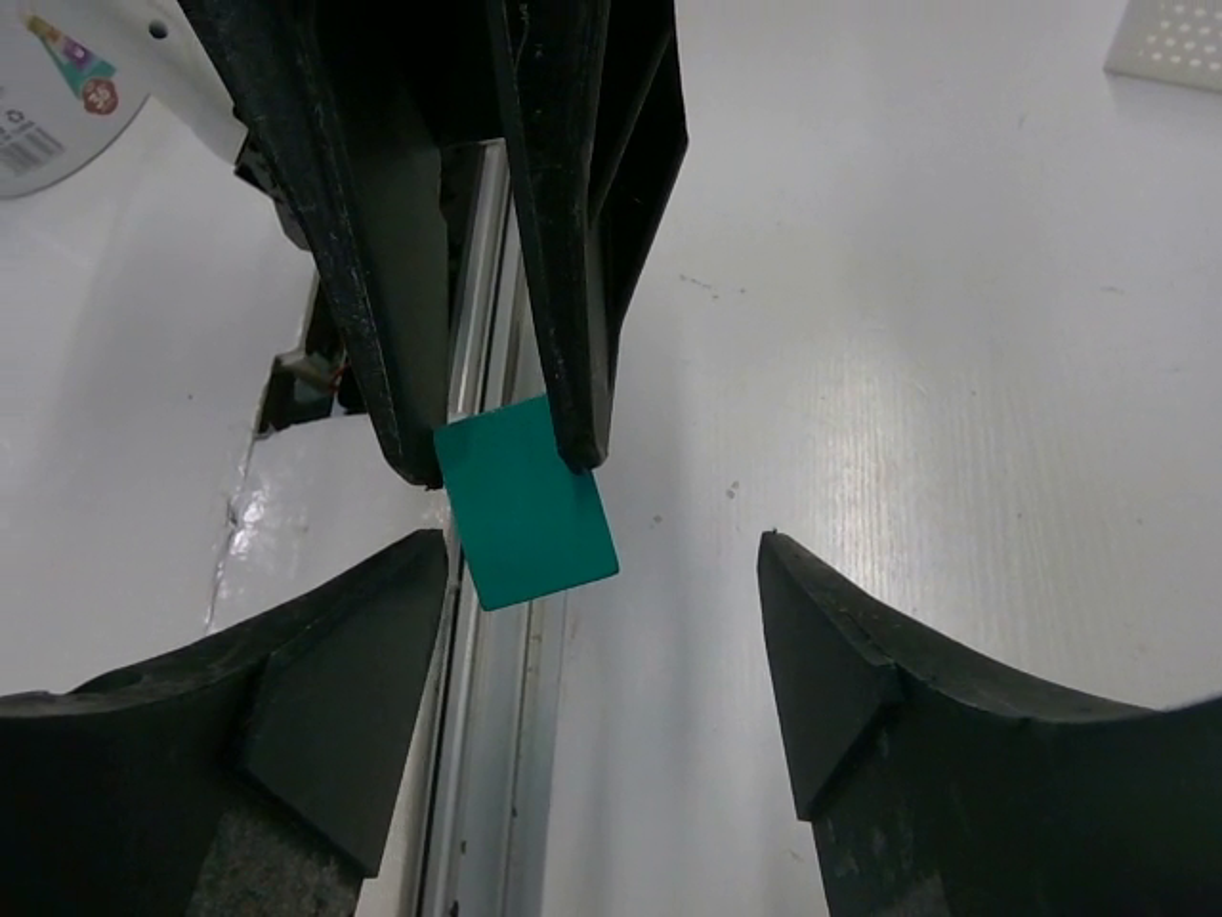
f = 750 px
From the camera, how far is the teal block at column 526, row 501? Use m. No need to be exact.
0.13

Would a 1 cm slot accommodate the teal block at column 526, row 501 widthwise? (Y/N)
N

